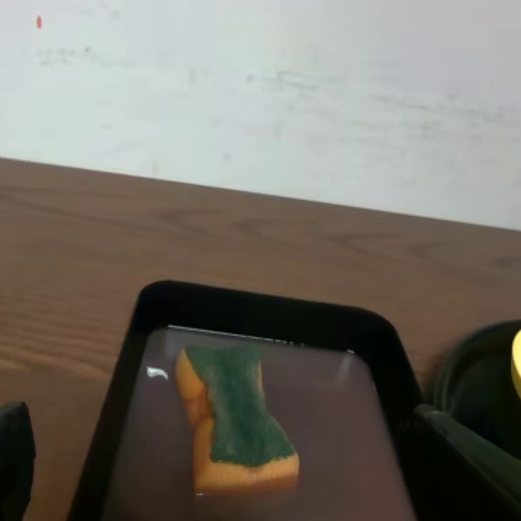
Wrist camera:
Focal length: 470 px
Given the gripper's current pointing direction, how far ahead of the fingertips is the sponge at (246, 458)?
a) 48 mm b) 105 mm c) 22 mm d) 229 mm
b
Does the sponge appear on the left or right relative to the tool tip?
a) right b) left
a
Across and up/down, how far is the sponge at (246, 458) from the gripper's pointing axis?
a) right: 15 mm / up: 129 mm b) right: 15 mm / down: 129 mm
b
